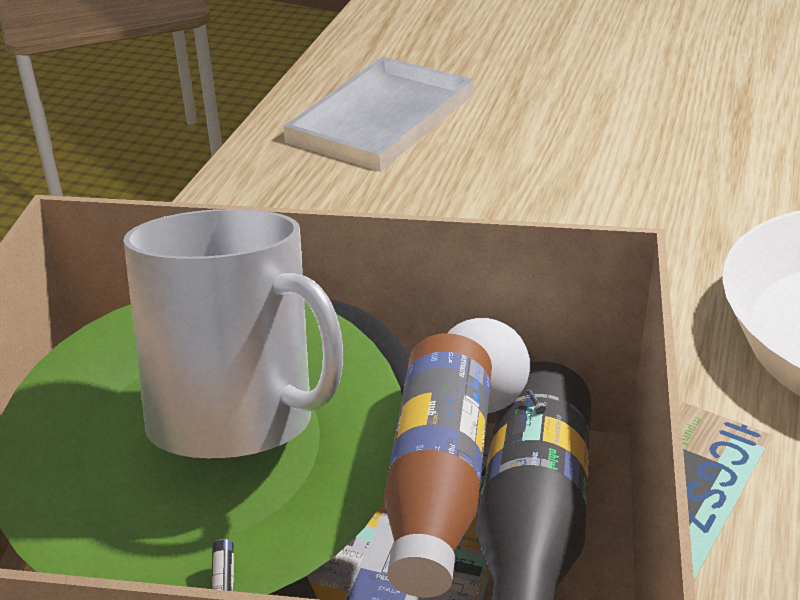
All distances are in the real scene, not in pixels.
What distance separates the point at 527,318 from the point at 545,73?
1.870 feet

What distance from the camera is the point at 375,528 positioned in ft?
2.28

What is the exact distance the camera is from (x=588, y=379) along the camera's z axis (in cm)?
76.1

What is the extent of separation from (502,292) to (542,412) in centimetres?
9.0

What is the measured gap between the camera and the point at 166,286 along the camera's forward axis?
1.807ft

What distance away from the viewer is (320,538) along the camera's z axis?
575mm

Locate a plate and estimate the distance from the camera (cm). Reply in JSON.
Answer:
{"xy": [174, 505], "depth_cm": 60.3}

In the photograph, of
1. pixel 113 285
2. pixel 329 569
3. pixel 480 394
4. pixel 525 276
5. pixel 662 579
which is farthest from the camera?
pixel 113 285

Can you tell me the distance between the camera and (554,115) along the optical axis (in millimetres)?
1163

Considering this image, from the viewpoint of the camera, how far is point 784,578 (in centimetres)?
69.0

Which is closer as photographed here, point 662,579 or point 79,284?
point 662,579

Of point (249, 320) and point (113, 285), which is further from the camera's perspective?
point (113, 285)

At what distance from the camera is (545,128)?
3.746 feet

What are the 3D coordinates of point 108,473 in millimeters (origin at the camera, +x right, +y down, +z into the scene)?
(-159, 94, 619)

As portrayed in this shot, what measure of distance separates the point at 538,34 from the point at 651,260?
26.94 inches

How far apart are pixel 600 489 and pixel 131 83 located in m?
2.75

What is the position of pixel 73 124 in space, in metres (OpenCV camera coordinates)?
(-0.876, -0.471, 3.053)

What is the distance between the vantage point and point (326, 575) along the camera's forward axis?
0.67 metres

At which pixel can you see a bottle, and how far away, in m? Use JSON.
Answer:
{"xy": [436, 461], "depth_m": 0.545}
